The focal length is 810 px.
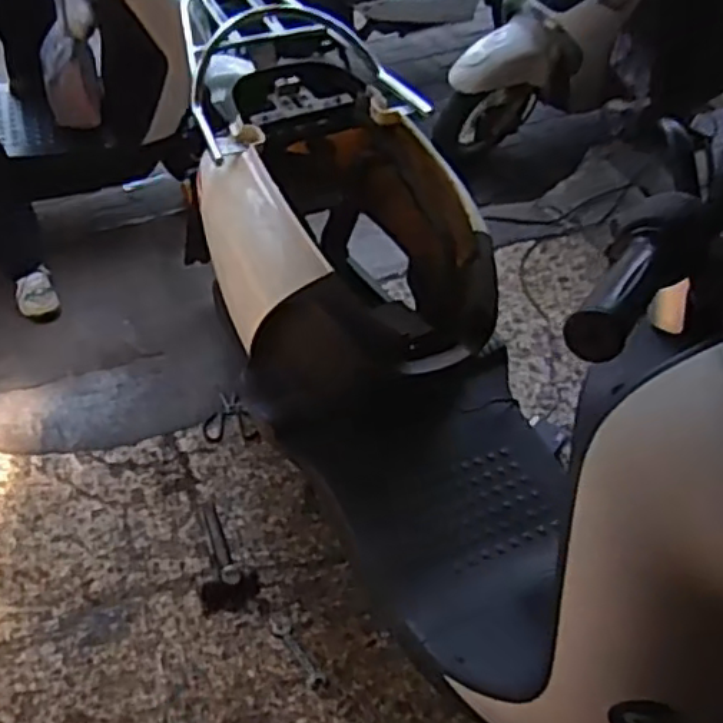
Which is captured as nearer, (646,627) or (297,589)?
(646,627)

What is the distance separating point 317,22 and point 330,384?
0.71 m

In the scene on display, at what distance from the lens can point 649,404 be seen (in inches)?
28.81

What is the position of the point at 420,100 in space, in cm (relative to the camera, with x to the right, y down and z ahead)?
(9.5, -44.2, 141.8)

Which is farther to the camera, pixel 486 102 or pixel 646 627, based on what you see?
pixel 486 102

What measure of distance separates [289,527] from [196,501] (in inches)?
7.65

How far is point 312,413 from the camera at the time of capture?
4.103ft

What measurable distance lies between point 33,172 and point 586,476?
194.2 cm

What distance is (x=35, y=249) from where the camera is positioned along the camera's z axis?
201.2 cm

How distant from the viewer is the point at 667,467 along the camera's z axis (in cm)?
72.6

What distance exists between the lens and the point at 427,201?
1426 mm

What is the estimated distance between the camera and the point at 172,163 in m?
2.19

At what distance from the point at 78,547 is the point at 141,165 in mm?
1168

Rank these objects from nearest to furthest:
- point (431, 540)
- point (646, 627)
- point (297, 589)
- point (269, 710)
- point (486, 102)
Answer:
point (646, 627) < point (431, 540) < point (269, 710) < point (297, 589) < point (486, 102)

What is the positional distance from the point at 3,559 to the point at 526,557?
3.116 ft

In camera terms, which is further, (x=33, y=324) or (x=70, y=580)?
(x=33, y=324)

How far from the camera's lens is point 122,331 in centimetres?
185.7

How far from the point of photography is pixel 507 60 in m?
2.27

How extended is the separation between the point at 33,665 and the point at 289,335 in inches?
29.11

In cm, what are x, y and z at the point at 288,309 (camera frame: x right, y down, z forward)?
(-11.4, -7.7, 122.6)

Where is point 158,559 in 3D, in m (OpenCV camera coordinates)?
(-0.390, 0.379, 1.500)

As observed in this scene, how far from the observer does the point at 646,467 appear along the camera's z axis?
73.1 centimetres

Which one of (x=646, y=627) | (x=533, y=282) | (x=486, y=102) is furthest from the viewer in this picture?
(x=486, y=102)
